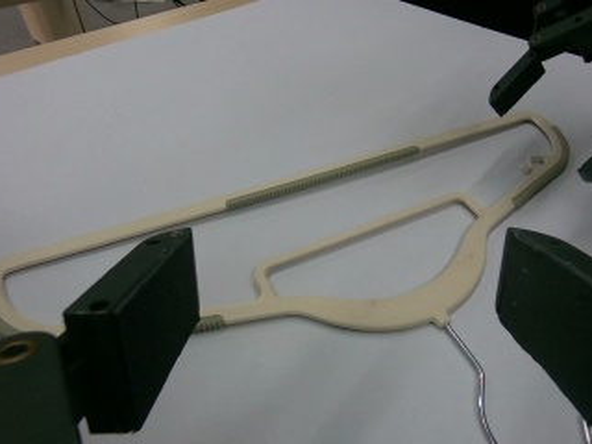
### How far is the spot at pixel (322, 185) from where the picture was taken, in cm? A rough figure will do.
By my estimate, the spot at pixel (322, 185) is 27 centimeters from the camera.

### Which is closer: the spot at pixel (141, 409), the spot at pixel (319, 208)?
Looking at the spot at pixel (141, 409) and the spot at pixel (319, 208), the camera sits closer to the spot at pixel (141, 409).

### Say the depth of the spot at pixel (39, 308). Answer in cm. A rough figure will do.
From the viewpoint of this photo, the spot at pixel (39, 308) is 20 centimeters away.

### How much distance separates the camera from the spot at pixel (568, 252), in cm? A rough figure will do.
Seen from the camera, the spot at pixel (568, 252) lies at a depth of 8 centimeters.

